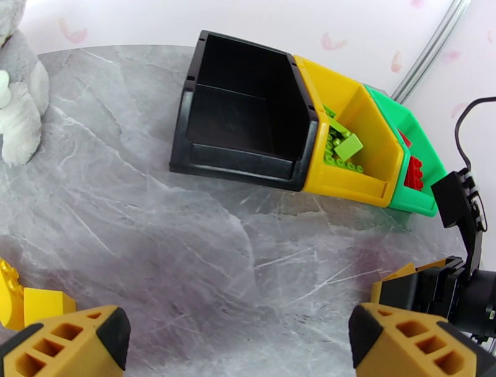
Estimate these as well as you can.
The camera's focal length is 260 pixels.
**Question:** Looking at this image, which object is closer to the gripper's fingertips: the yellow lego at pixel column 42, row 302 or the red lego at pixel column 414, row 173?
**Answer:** The yellow lego

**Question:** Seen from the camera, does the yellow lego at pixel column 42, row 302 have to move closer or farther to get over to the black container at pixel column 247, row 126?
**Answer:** Farther

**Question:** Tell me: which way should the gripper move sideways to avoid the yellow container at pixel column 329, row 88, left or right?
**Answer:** Left

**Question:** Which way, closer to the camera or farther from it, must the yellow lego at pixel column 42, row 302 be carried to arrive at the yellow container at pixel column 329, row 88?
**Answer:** Farther

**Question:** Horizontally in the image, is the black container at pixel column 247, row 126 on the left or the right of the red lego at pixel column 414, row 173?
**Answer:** Left

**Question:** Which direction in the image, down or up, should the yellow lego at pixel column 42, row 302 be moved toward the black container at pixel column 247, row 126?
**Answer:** Up

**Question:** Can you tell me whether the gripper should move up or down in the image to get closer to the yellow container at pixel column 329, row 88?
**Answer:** Up

